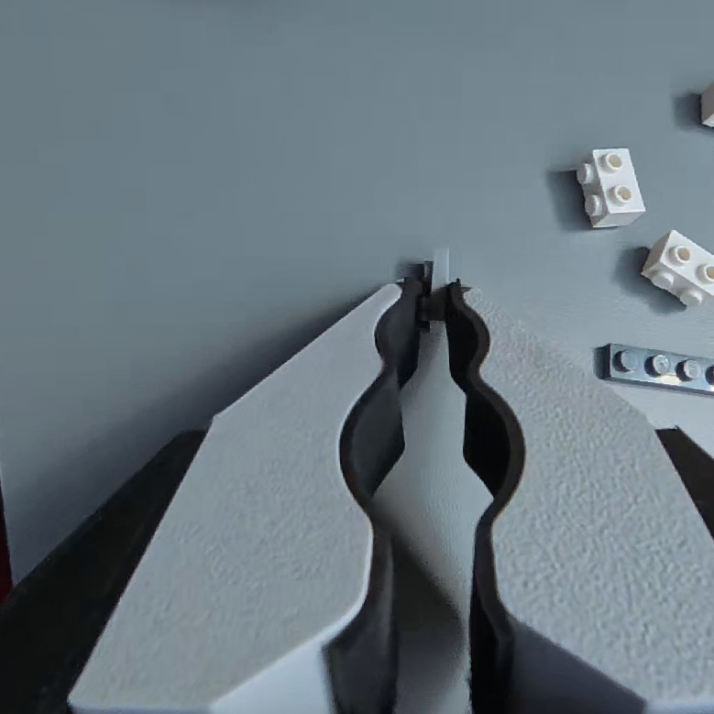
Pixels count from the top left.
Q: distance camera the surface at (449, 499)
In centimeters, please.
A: Approx. 14.6 centimeters.
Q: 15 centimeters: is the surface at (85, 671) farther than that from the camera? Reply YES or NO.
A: NO.
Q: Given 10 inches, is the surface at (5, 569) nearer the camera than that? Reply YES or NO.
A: YES.
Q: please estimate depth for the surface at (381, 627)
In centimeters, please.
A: Approx. 7.5 centimeters.
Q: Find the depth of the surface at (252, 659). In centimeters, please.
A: Approx. 7.0 centimeters.
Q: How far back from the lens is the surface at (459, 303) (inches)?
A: Approx. 4.8 inches.
